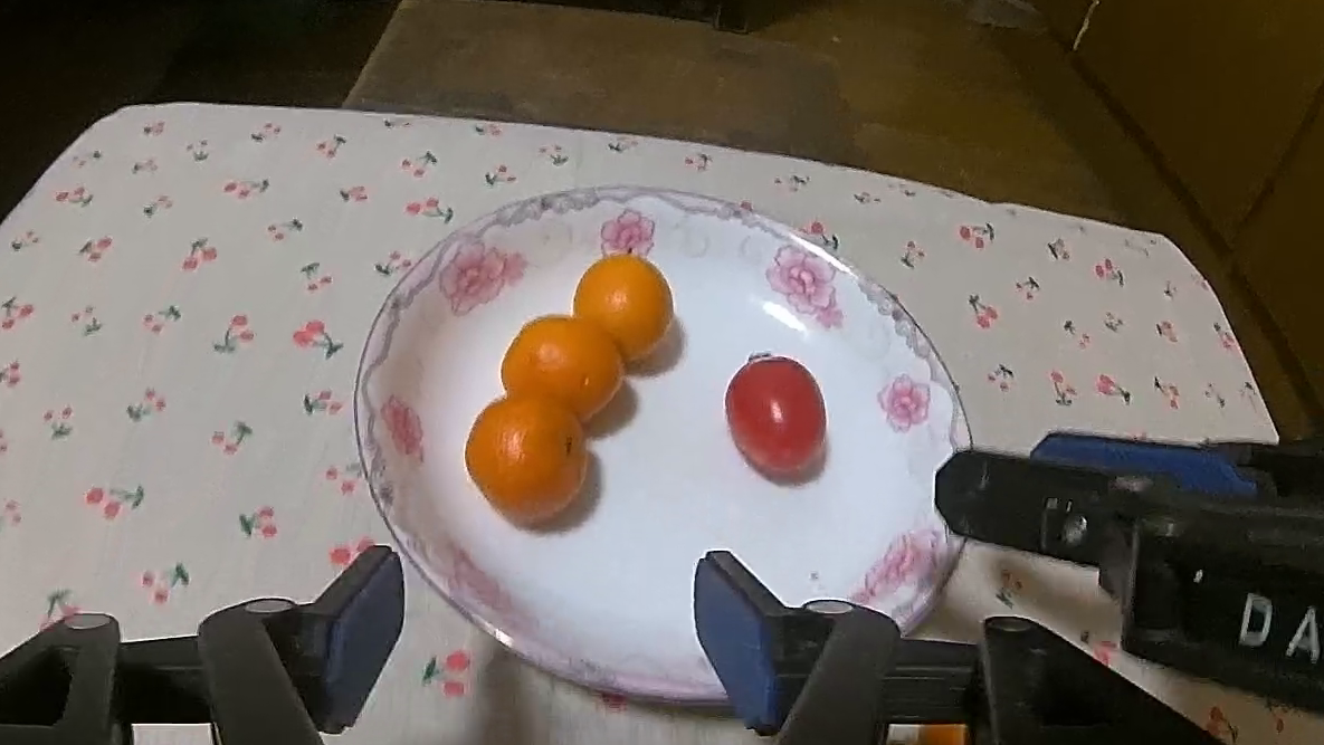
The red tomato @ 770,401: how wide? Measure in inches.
around 1.2 inches

